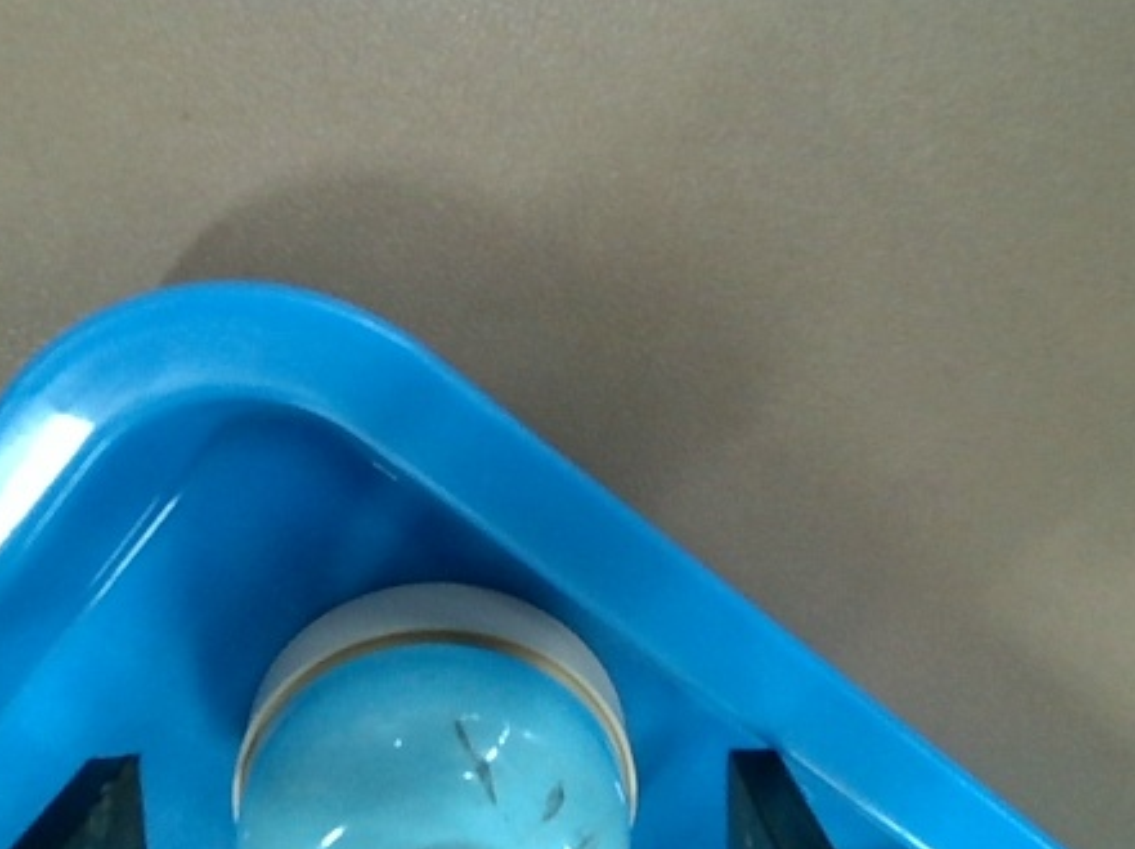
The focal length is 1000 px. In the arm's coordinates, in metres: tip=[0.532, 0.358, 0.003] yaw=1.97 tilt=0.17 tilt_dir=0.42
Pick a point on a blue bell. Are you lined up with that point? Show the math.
Blue bell: at (433, 821)
Going straight down, the gripper lands at: (437, 770)
Offset right in the image ≈ 0.003 m
Offset up in the image ≈ 0.019 m (measured parallel to the ground, though from here the point appears below the landing spot)
Image right, in the arm's axes = (cos(yaw), sin(yaw)) = (cos(1.97), sin(1.97)) = (-0.389, 0.921)
Image up, in the arm's axes = (-sin(yaw), cos(yaw)) = (-0.921, -0.389)
Move = offset right × image right + offset up × image up = 0.003 × (-0.389, 0.921) + 0.019 × (-0.921, -0.389) = (-0.019, -0.005) m
Target = tip + move = (0.532, 0.358) + (-0.019, -0.005) = (0.513, 0.353) m
Distance to move = √((-0.019)² + (-0.005)²) = 0.01965 m
Lined up (within 0.02 m)? 0.01965 < 0.02, so yes
